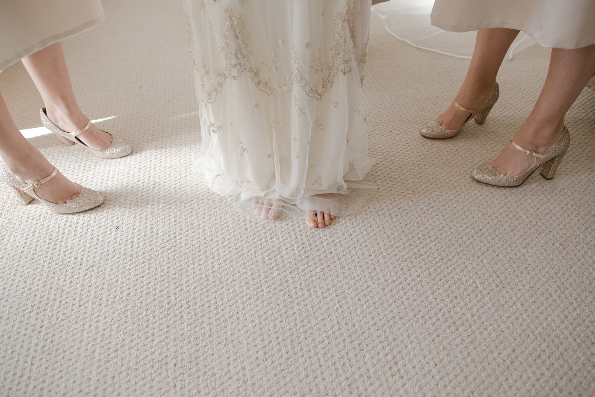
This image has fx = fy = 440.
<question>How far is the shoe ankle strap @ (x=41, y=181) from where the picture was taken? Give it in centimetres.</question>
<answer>about 95.8 centimeters</answer>
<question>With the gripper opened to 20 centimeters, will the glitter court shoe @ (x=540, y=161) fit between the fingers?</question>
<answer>yes</answer>
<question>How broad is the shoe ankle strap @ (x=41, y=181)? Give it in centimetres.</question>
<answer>about 1.0 centimeters</answer>
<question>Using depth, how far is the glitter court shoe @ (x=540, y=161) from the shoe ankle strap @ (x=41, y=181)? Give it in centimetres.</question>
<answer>about 110.0 centimeters</answer>
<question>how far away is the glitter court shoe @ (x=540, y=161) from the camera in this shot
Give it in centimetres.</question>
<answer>about 98.3 centimeters</answer>
